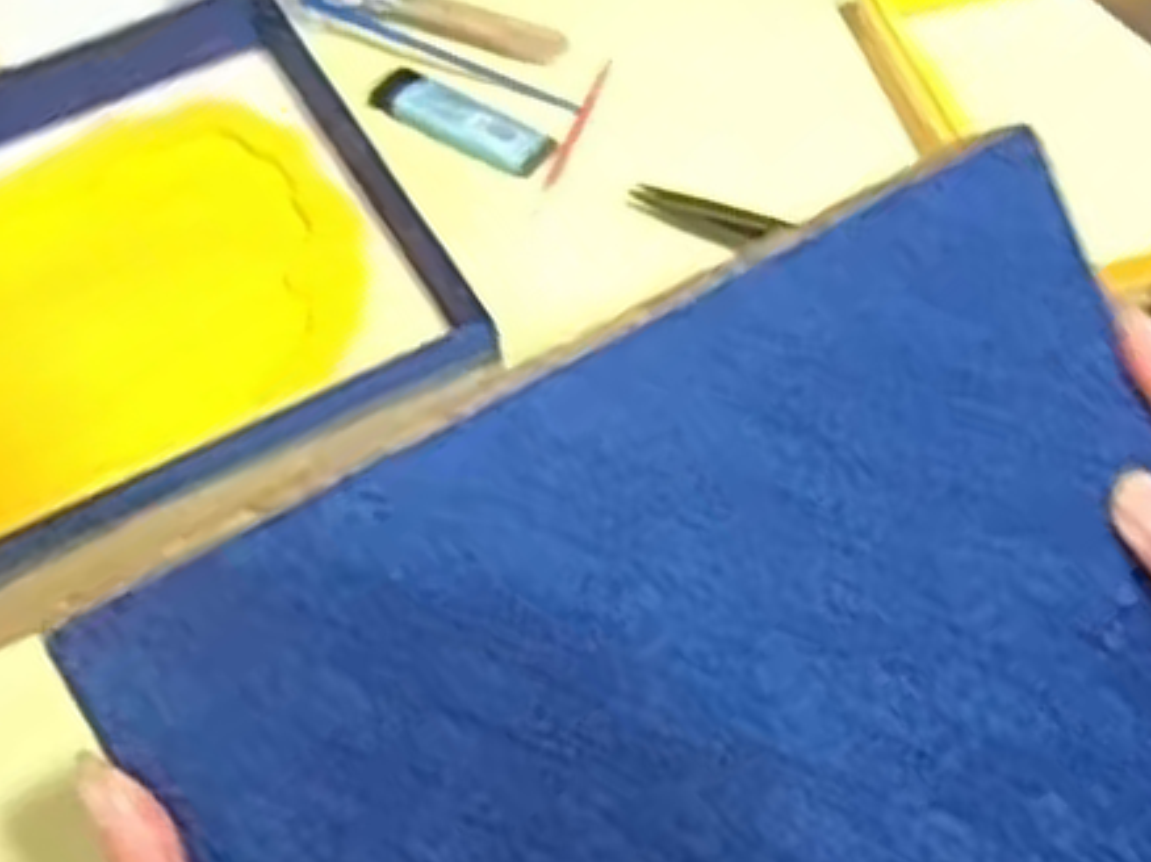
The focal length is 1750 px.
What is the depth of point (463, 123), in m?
0.689
